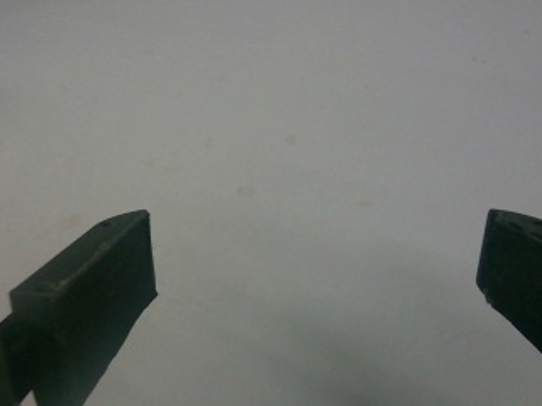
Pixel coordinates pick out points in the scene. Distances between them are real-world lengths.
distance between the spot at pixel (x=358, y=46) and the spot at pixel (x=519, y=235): 212 mm
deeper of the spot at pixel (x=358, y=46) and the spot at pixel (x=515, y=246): the spot at pixel (x=358, y=46)
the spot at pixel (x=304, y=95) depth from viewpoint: 226 mm
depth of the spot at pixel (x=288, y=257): 154 mm
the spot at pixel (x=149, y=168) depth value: 200 mm
